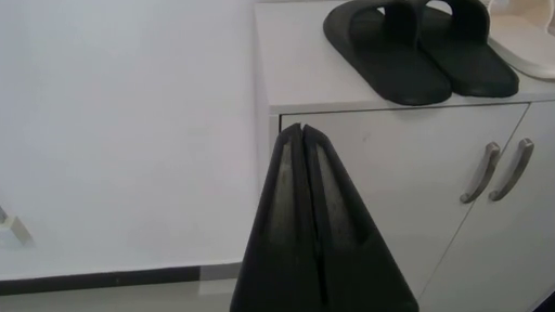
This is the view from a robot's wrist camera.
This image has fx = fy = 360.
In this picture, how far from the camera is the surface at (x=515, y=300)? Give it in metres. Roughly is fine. 0.61 m
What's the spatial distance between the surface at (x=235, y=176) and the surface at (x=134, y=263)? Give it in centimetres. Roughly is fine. 37 cm
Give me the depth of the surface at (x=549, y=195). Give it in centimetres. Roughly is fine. 42 cm
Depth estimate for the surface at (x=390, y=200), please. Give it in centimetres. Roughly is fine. 38 cm
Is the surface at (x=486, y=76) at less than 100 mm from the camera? no
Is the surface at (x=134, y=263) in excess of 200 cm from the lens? no
